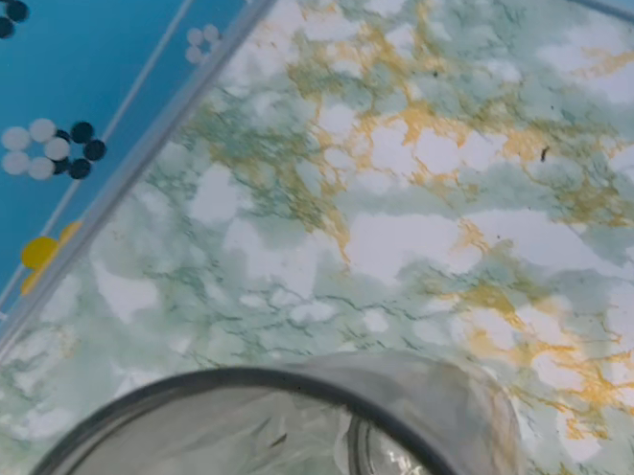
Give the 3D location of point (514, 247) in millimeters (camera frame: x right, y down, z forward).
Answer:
(118, 6, 368)

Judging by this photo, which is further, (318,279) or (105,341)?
(105,341)

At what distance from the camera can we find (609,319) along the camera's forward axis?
324 mm

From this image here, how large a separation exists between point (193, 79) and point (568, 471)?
472 millimetres

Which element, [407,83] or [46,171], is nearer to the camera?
[407,83]

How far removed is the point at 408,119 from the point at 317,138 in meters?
0.069

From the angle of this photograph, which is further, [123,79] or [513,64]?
[123,79]

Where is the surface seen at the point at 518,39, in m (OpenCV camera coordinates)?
(0.137, -0.127, 0.423)

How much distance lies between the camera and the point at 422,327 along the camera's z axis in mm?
381

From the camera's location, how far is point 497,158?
1.303ft

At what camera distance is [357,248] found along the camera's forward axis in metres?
0.426

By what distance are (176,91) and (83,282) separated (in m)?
0.189

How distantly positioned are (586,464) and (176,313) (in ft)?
0.953

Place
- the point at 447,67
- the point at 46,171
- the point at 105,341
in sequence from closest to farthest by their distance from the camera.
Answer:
the point at 447,67
the point at 105,341
the point at 46,171

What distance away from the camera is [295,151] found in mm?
482

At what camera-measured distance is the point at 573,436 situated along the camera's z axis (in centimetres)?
31.3

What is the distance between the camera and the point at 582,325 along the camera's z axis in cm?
33.1

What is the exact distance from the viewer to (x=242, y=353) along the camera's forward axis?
17.29 inches

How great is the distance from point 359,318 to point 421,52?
0.609ft

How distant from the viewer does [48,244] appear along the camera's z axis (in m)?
0.628

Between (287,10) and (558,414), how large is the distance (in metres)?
0.370

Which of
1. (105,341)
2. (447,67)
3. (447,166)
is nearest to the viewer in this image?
(447,166)

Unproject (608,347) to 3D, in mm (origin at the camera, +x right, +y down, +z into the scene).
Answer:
(156, 56, 319)
